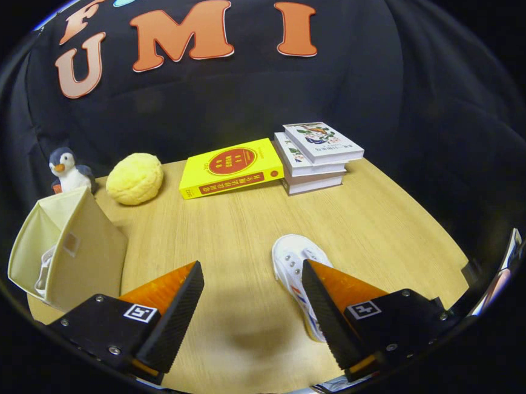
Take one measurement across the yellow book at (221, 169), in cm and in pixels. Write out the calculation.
Physical size: about 26.3 cm
Endpoints: (181, 179), (278, 156)
Size in the image = sqrt((278 - 181)^2 + (179 - 156)^2) = 100 px
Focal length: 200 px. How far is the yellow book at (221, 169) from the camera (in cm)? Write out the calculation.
Distance = focal length * physical size / size in the image = 200 * 26.3 / 100 = 52.6 cm
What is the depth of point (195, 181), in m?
0.481
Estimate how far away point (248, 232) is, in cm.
39.1
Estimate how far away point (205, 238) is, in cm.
38.2
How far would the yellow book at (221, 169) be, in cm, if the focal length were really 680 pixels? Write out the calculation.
Distance = focal length * physical size / size in the image = 680 * 26.3 / 100 = 178.8 cm
